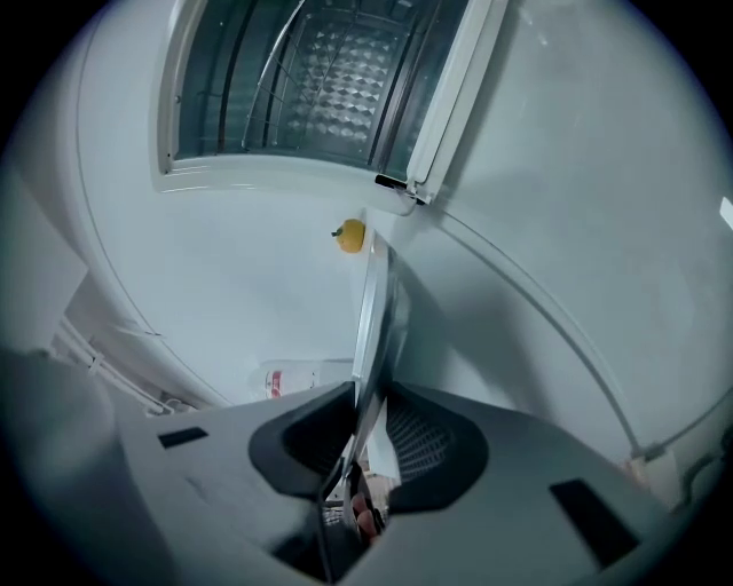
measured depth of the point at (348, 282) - 0.689 metres
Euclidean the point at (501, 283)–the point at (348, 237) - 0.420 metres
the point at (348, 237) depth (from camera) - 0.449 metres
